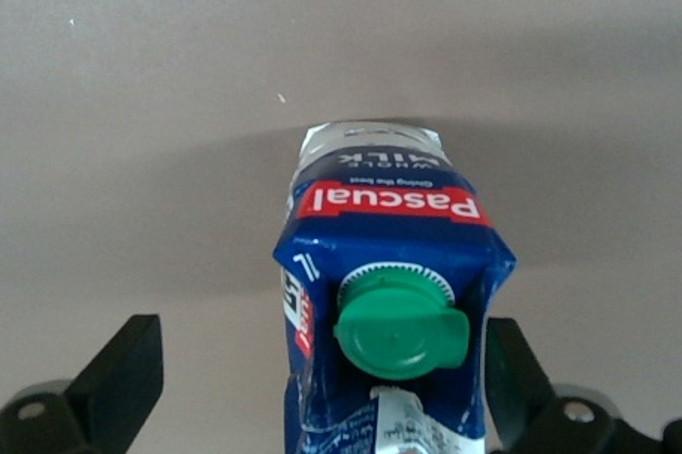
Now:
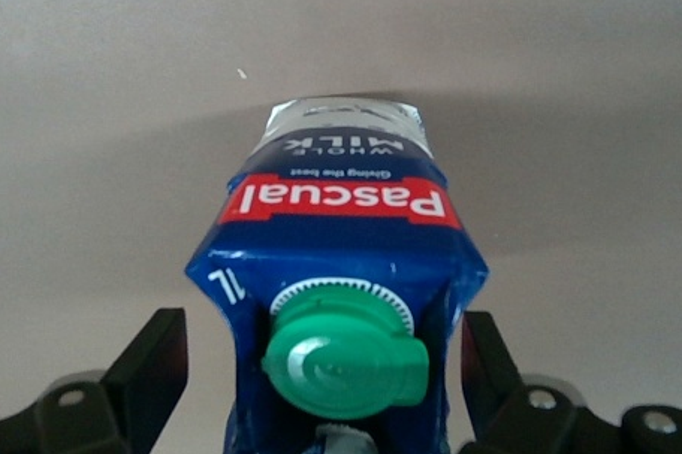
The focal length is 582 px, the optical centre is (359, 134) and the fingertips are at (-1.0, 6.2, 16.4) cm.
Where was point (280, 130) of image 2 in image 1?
[326, 147]
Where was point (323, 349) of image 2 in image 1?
[383, 319]
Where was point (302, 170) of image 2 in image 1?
[359, 179]
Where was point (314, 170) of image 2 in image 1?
[369, 179]
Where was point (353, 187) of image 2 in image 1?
[403, 193]
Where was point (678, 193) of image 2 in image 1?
[673, 217]
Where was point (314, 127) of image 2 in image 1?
[360, 145]
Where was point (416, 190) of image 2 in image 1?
[454, 197]
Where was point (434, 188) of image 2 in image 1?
[469, 196]
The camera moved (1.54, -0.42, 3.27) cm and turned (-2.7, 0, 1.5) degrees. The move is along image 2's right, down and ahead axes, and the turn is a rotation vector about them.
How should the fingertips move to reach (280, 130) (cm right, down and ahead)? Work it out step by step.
In image 1: (326, 147)
Lens distortion: small
With the camera's turn undone = (326, 147) rotated by (2.7, 0, -1.5) degrees = (326, 120)
Shift in x = 326 - 280 = 46 px
Pixels from centre = 326 - 359 = -33 px
Depth = (focal length * move right - pixels from centre * move ahead) / shift = (582 * 1.54 - (-33) * 3.27) / 46 = (896.28 - (-107.91)) / 46 = 1004.19 / 46 = 21.8 cm
Right of the camera = (x - centre x) * depth / focal length = (280 - 359) * 21.8 / 582 = -3.0 cm
Down from the camera = (y - centre y) * depth / focal length = (130 - 134) * 21.8 / 582 = -0.1 cm
From the fingertips = (right, down, depth) - fingertips = (-3.0, -0.1, 21.8) - (-1.0, 6.2, 16.4) = (-2.0, -6.3, 5.4) cm
Between the fingers? no
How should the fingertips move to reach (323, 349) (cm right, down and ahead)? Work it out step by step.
In image 1: (383, 319)
Lens distortion: small
With the camera's turn undone = (383, 319) rotated by (2.7, 0, -1.5) degrees = (387, 289)
Shift in x = 387 - 323 = 64 px
Pixels from centre = 387 - 359 = 28 px
Depth = (focal length * move right - pixels from centre * move ahead) / shift = (582 * 1.54 - 28 * 3.27) / 64 = (896.28 - 91.56) / 64 = 804.72 / 64 = 12.6 cm
Right of the camera = (x - centre x) * depth / focal length = (323 - 359) * 12.6 / 582 = -0.8 cm
Down from the camera = (y - centre y) * depth / focal length = (349 - 134) * 12.6 / 582 = 4.7 cm
From the fingertips = (right, down, depth) - fingertips = (-0.8, 4.7, 12.6) - (-1.0, 6.2, 16.4) = (0.2, -1.5, -3.8) cm
Between the fingers? no
